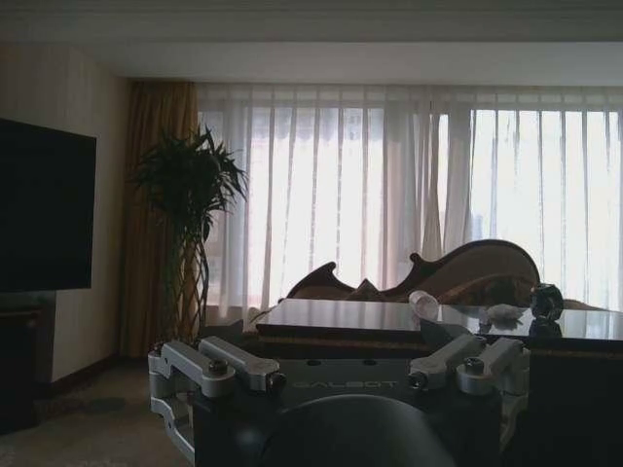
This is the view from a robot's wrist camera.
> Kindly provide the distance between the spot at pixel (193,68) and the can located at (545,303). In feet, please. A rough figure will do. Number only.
9
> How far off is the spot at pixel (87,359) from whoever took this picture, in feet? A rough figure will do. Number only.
9
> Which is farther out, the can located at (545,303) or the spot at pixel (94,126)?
spot at pixel (94,126)
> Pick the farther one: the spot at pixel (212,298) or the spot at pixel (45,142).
spot at pixel (212,298)
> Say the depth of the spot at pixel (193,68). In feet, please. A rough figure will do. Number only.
9
